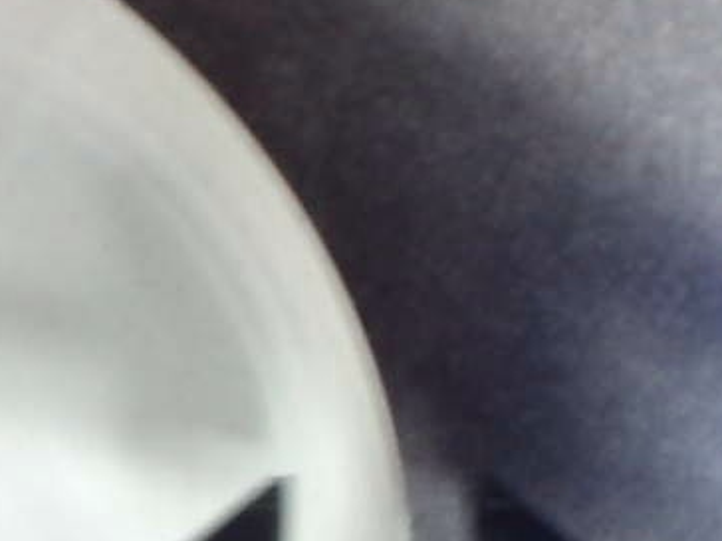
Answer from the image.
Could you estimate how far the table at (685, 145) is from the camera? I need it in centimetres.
12.4cm.
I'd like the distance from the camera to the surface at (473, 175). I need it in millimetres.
131mm.
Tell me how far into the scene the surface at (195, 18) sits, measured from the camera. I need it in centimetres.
13.5cm.
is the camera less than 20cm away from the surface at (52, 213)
Yes.
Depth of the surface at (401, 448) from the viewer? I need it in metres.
0.141m.
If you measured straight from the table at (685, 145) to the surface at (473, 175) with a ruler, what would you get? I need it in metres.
0.029m.
